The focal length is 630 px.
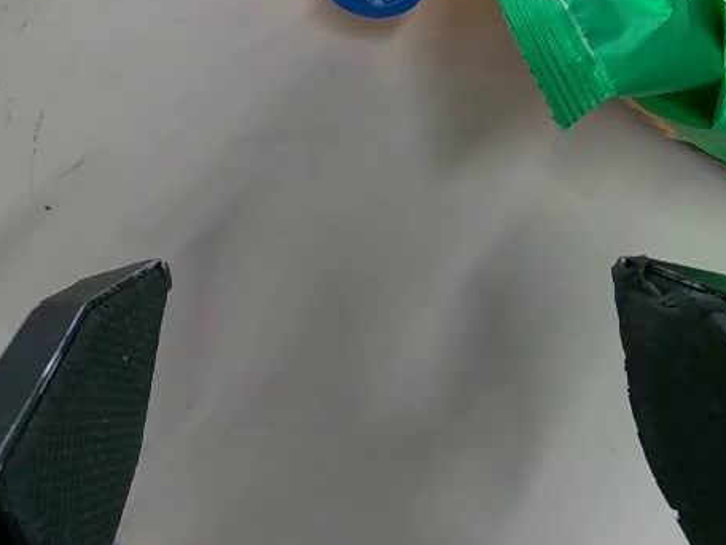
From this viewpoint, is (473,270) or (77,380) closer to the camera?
(77,380)

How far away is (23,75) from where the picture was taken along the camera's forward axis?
152mm

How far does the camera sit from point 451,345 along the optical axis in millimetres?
142

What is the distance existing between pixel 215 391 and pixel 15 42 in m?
0.10

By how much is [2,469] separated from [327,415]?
8.5 centimetres

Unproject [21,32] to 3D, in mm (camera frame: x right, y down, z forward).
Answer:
(-89, -63, 155)

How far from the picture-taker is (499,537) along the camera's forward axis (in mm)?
132

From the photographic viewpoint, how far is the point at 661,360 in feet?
0.28

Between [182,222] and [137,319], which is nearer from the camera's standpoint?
[137,319]

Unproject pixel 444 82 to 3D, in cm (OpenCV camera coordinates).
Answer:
(2.1, -4.9, 15.9)

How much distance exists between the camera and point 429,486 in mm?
134

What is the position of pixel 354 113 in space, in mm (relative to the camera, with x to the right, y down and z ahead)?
(-2, -40, 156)

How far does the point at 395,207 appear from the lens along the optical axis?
0.15m

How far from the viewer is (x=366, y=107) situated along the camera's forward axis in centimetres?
15.6

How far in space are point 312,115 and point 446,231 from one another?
0.144ft

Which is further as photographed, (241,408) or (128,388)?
(241,408)

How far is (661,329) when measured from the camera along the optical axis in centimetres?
8.5

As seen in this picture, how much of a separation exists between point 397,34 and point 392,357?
8.4 cm

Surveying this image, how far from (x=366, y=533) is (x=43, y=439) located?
84 mm

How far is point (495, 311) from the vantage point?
14.4 cm

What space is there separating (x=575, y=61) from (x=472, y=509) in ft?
0.30
